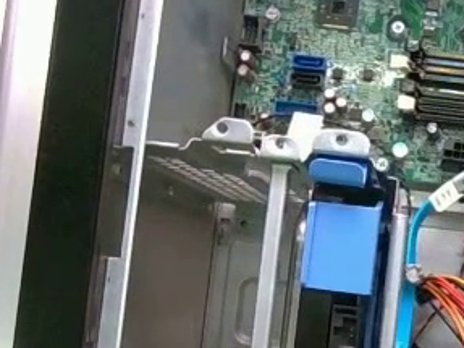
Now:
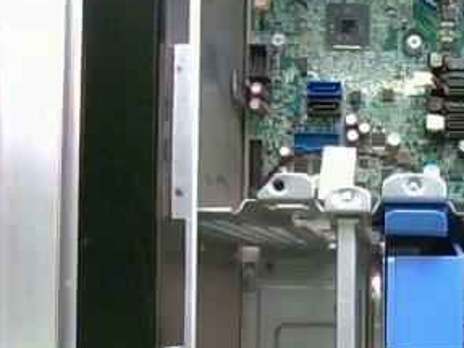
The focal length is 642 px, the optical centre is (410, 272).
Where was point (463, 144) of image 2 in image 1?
[431, 127]
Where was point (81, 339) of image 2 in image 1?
[30, 240]
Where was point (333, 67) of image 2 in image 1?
[320, 44]
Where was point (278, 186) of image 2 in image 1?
[221, 129]
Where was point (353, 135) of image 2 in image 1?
[330, 107]
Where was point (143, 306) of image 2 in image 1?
[86, 218]
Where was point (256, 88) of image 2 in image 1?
[245, 55]
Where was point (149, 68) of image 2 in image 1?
[114, 12]
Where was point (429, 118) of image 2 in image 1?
[400, 99]
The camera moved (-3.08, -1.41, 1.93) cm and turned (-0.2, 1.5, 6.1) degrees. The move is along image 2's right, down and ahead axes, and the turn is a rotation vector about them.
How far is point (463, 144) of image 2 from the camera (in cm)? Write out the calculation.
Match in image 1: (431, 127)
Lens distortion: small
Without the rotation = (431, 127) rotated by (0.2, -1.5, -6.1) degrees = (399, 124)
Disparity in x = 399 - 463 = -64 px
Pixels from centre = 399 - 410 = -11 px
Depth = (focal length * move right - pixels from centre * move ahead) / disparity = (642 * (-3.08) - (-11) * 1.93) / (-64) = (-1977.36 - (-21.23)) / (-64) = -1956.13 / (-64) = 30.6 cm
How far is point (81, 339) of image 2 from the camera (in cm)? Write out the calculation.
Match in image 1: (30, 240)
Lens distortion: too large to triangulate
Depth by eye ~ 15.4 cm
